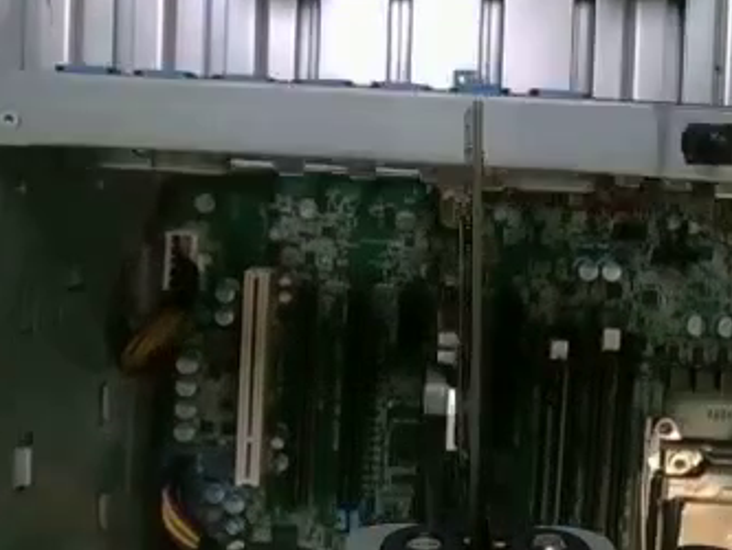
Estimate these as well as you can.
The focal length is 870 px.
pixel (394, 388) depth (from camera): 35.9 centimeters
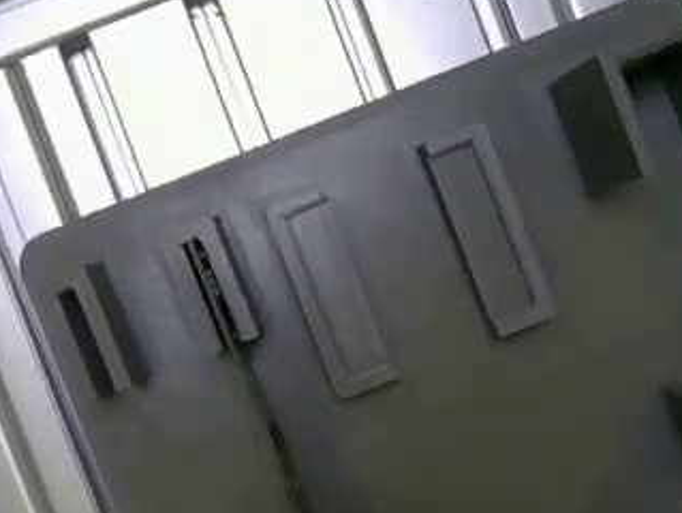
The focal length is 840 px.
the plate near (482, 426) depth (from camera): 24.5 centimeters
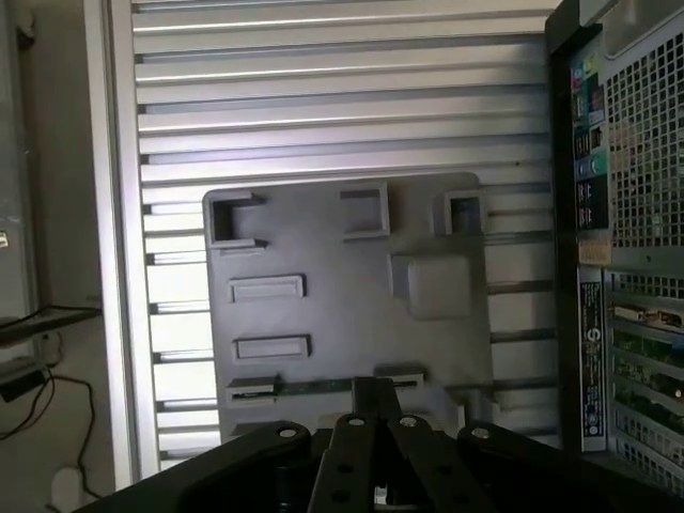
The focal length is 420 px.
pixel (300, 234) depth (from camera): 32.6 centimeters
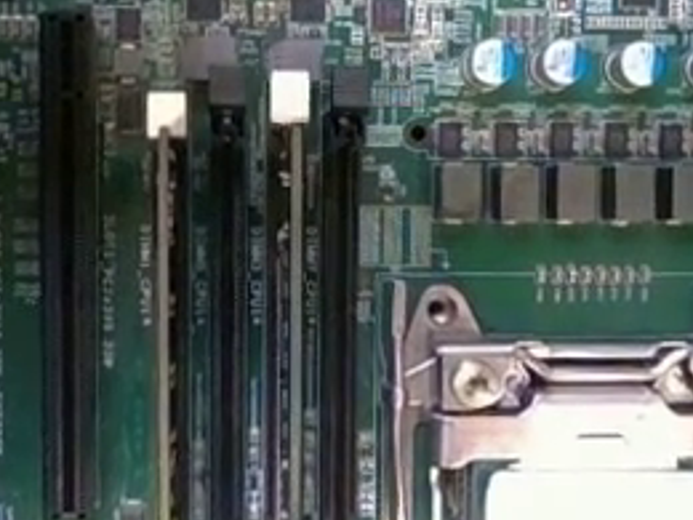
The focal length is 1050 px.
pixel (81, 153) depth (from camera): 18.4 centimeters
